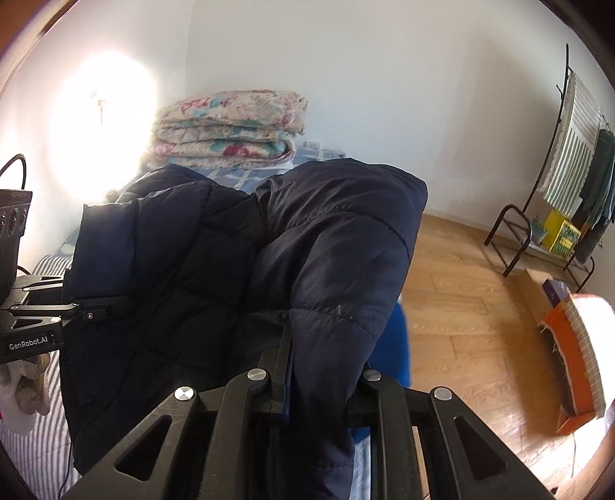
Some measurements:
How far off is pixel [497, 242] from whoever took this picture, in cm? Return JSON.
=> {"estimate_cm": 137.6}
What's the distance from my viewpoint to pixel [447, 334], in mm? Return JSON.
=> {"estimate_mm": 797}
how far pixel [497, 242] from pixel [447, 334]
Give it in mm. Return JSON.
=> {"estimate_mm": 1155}
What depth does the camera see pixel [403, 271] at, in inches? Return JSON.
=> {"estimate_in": 4.7}
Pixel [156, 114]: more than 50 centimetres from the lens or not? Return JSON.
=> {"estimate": true}
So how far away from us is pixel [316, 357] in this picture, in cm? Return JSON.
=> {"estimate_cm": 8.7}
